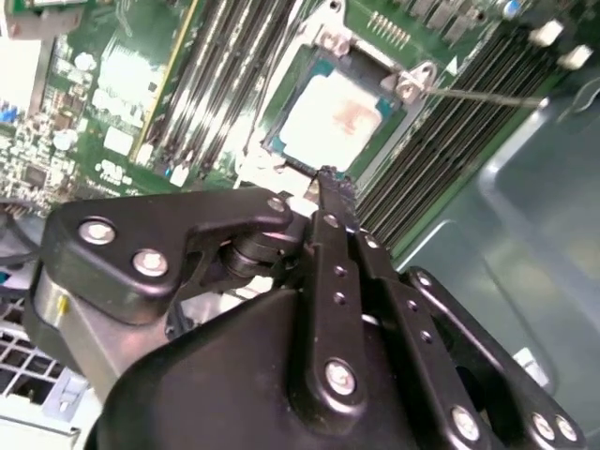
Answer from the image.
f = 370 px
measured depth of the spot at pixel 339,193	15.1 centimetres
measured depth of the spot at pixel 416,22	17.4 centimetres
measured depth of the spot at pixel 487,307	17.3 centimetres
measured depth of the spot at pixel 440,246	22.2 centimetres
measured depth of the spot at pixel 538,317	15.0 centimetres
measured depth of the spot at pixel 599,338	12.7 centimetres
